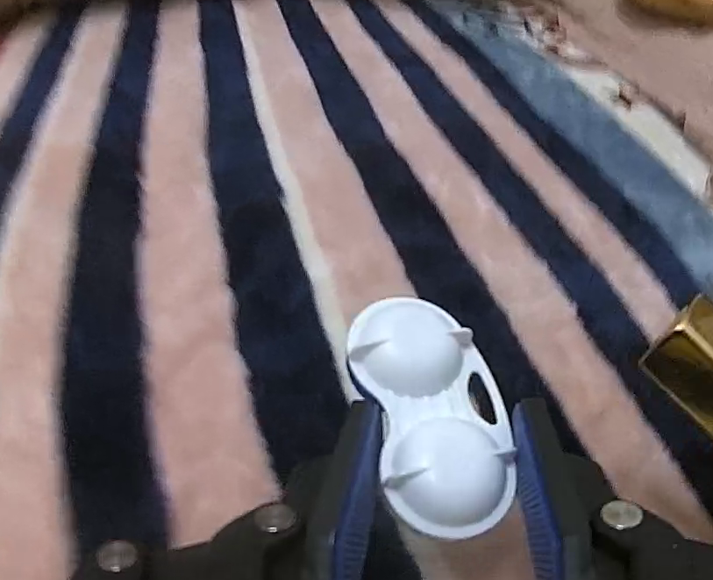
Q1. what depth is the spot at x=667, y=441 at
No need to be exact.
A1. 18cm.

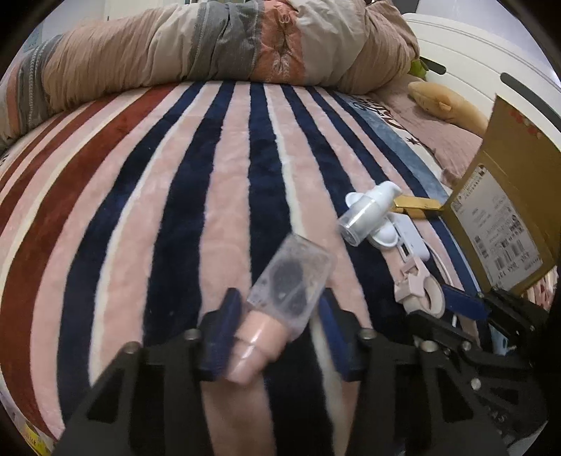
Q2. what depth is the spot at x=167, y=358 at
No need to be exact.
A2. 6cm.

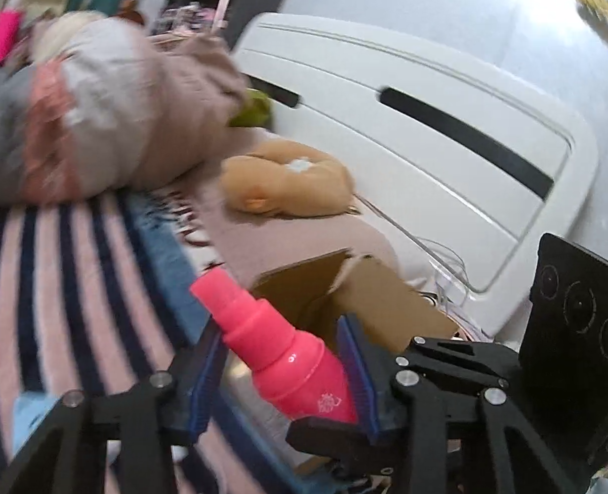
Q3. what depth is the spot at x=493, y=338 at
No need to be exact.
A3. 62cm.

